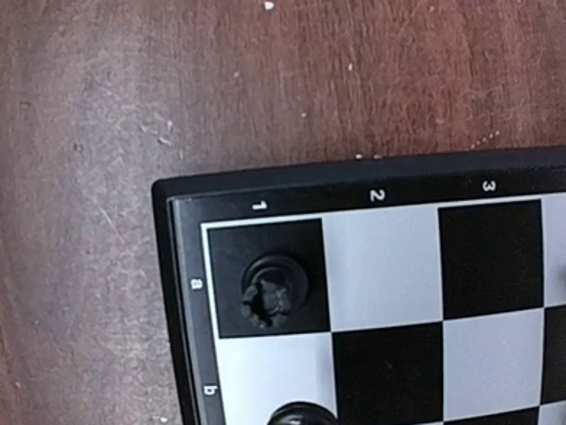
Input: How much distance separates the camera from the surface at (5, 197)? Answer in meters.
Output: 0.154 meters
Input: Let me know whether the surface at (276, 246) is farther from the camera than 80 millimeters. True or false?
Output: true
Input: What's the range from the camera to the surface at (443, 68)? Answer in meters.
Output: 0.141 meters
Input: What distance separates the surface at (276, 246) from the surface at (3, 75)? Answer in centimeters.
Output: 11.6 centimeters
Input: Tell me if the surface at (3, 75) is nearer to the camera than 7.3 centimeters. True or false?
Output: false
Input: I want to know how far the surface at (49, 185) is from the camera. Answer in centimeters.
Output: 15.2 centimeters
